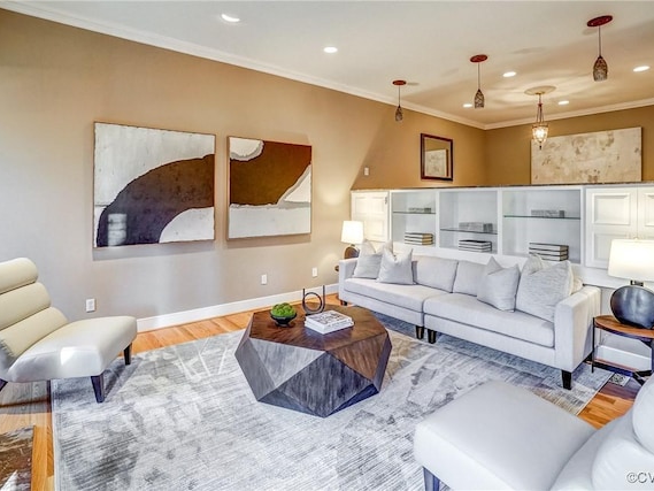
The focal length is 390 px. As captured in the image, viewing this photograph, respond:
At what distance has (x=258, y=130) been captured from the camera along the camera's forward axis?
4639 millimetres

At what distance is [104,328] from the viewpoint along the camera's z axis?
285 centimetres

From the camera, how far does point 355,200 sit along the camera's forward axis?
561cm

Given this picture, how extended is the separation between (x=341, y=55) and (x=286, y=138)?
1.19m

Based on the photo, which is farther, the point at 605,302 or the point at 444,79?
the point at 444,79

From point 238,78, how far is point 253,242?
6.22 ft

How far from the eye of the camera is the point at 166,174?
3935mm

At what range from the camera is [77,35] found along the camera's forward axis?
346 cm

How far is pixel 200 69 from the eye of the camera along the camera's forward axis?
4.16m

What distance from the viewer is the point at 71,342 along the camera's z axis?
102 inches

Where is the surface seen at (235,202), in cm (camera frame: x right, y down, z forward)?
(-106, -49, 445)

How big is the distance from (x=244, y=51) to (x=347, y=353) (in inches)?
135

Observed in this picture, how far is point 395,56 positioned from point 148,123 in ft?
8.97

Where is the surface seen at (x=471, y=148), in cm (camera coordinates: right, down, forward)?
(290, -193, 768)

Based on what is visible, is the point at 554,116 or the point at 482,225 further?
the point at 554,116

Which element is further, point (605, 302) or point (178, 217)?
point (178, 217)

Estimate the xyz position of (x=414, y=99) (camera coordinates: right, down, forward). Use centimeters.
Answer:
(137, -229, 603)

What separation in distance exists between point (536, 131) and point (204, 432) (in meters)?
5.55

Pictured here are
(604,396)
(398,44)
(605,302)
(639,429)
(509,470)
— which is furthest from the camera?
(398,44)

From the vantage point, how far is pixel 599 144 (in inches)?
251

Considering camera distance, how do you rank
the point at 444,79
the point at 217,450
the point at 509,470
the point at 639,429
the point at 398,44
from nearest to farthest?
the point at 639,429 < the point at 509,470 < the point at 217,450 < the point at 398,44 < the point at 444,79

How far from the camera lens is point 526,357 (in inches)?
116

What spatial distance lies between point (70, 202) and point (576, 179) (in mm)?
7407
